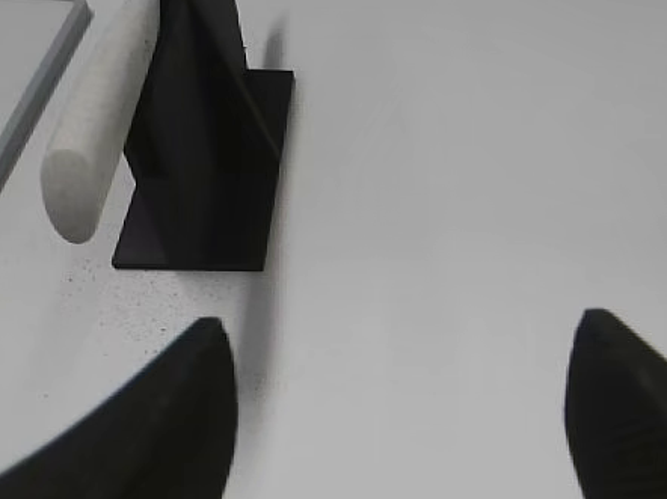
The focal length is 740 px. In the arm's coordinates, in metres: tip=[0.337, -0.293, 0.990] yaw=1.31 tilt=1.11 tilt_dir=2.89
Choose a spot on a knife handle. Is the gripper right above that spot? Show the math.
Knife handle: pixel (89, 136)
Where the gripper would land: below the picture
Error right in the picture ≈ -0.105 m
Error up in the picture ≈ 0.124 m
Picture right, in the arm's axes = (cos(yaw), sin(yaw)) = (cos(1.31), sin(1.31)) = (0.258, 0.966)
Picture up, in the arm's axes = (-sin(yaw), cos(yaw)) = (-0.966, 0.258)
Move = error right * picture right + error up * picture up = -0.105 * (0.258, 0.966) + 0.124 * (-0.966, 0.258) = (-0.147, -0.069) m
New position = tip + move = (0.337, -0.293) + (-0.147, -0.069) = (0.190, -0.362) m
Length of the move = sqrt((-0.147)^2 + (-0.069)^2) = 0.162 m
Lined up (within 0.02 m)? 0.162 >= 0.02, so no
